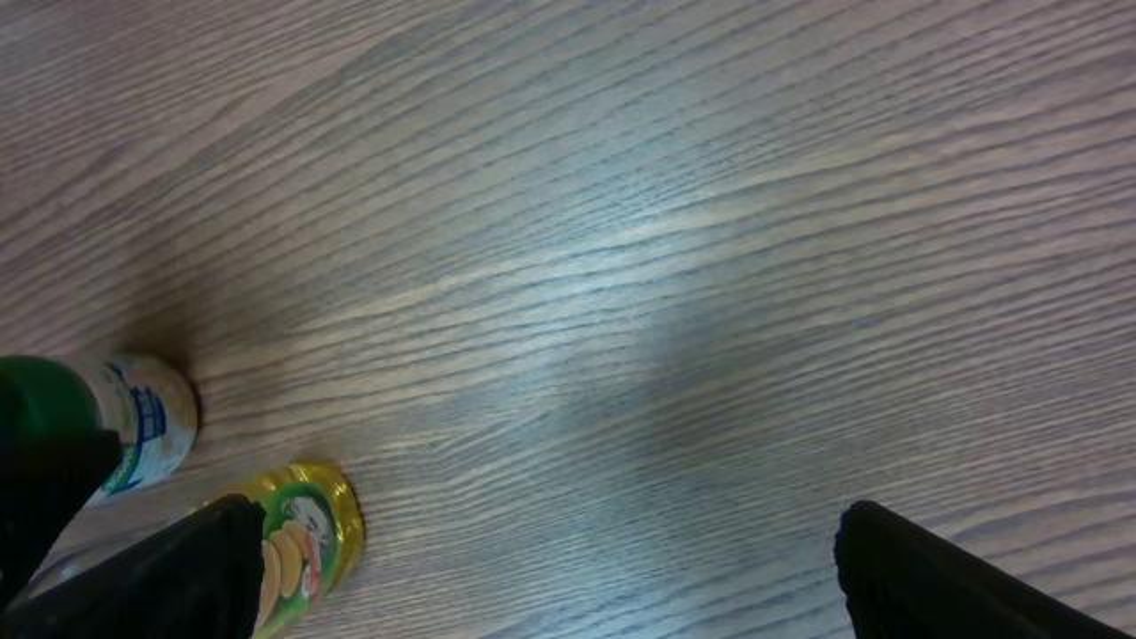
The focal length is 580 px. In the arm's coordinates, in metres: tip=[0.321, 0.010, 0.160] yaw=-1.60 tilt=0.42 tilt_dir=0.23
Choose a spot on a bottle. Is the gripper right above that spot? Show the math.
Bottle: pixel (125, 393)
Where the gripper would land: (607, 386)
Error right in the image ≈ -0.204 m
Error up in the image ≈ -0.002 m
Image right, in the arm's axes = (cos(yaw), sin(yaw)) = (cos(-1.60), sin(-1.60)) = (-0.029, -1.000)
Image up, in the arm's axes = (-sin(yaw), cos(yaw)) = (1.000, -0.029)
Move = error right × image right + error up × image up = -0.204 × (-0.029, -1.000) + (-0.002) × (1.000, -0.029) = (0.004, 0.204) m
New position = tip + move = (0.321, 0.010) + (0.004, 0.204) = (0.325, 0.214) m
Distance to move = √(0.004² + 0.204²) = 0.204 m
Lined up (within 0.02 m)? 0.204 ≥ 0.02, so no
